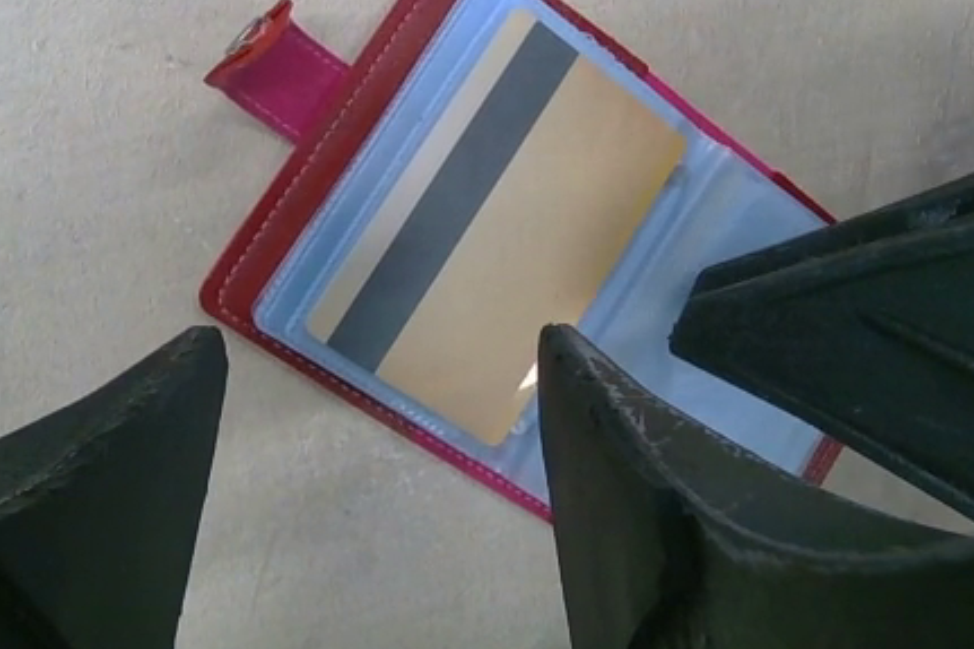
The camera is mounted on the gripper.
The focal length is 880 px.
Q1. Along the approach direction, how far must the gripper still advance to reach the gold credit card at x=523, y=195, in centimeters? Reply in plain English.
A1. Ignoring sideways offset, the gold credit card at x=523, y=195 is ahead of the fingertips along the tool axis by 5.2 cm.

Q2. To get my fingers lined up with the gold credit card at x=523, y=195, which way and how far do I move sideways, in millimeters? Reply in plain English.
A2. The side-to-side move that centers the gripper on the gold credit card at x=523, y=195 is 30 mm right.

